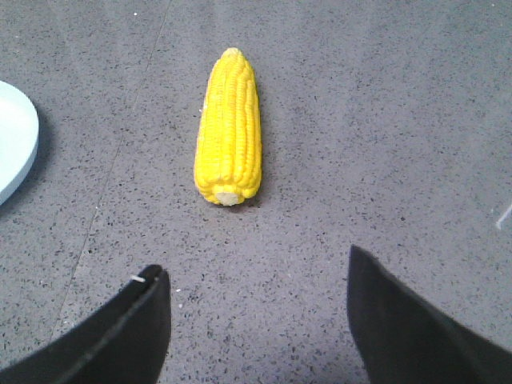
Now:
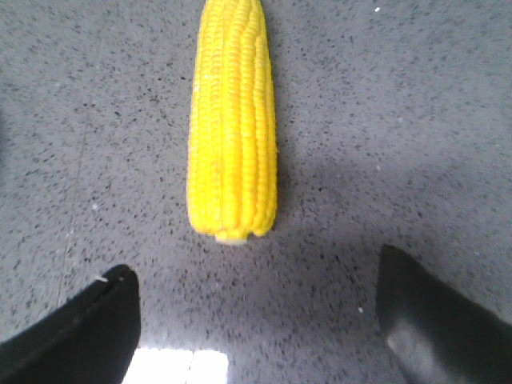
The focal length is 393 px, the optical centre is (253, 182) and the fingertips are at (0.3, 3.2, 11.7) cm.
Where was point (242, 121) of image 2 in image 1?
[237, 118]
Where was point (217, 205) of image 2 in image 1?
[217, 162]
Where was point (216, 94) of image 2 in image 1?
[219, 103]
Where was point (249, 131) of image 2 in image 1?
[241, 123]
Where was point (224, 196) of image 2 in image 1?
[223, 156]
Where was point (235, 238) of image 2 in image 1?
[229, 192]
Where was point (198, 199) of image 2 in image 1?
[202, 163]
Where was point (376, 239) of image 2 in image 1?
[339, 214]
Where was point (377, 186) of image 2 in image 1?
[338, 181]
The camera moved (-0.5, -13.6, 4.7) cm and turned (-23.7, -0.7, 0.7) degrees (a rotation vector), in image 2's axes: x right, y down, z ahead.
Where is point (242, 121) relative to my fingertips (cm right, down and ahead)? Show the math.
Same point in image 1: (237, 118)
Lens distortion: small
With the camera's turn undone = (237, 118) rotated by (23.7, 0.7, -0.7) degrees = (237, -72)
Shift in y = -72 − 121 = -193 px
Pixels from centre = -72 − 182 = -254 px
Depth = (focal length × move down − pixels from centre × move ahead) / shift = (393 × (-13.6) − (-254) × 4.7) / (-193) = (-5344.8 − (-1193.8)) / (-193) = -4151 / (-193) = 21.5 cm
Right of the camera = (x − centre x) × depth / focal length = (242 − 253) × 21.5 / 393 = -0.6 cm
Down from the camera = (y − centre y) × depth / focal length = (121 − 182) × 21.5 / 393 = -3.3 cm
From the fingertips = (right, down, depth) − fingertips = (-0.6, -3.3, 21.5) − (0.3, 3.2, 11.7) = (-0.9, -6.5, 9.8) cm
Between the fingers? no
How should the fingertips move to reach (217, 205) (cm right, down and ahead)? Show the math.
Same point in image 1: (217, 162)
Lens distortion: small
With the camera's turn undone = (217, 162) rotated by (23.7, 0.7, -0.7) degrees = (217, -14)
Shift in y = -14 − 205 = -219 px
Pixels from centre = -14 − 182 = -196 px
Depth = (focal length × move down − pixels from centre × move ahead) / shift = (393 × (-13.6) − (-196) × 4.7) / (-219) = (-5344.8 − (-921.2)) / (-219) = -4423.6 / (-219) = 20.2 cm
Right of the camera = (x − centre x) × depth / focal length = (217 − 253) × 20.2 / 393 = -1.9 cm
Down from the camera = (y − centre y) × depth / focal length = (205 − 182) × 20.2 / 393 = 1.2 cm
From the fingertips = (right, down, depth) − fingertips = (-1.9, 1.2, 20.2) − (0.3, 3.2, 11.7) = (-2.2, -2.0, 8.5) cm
Between the fingers? no
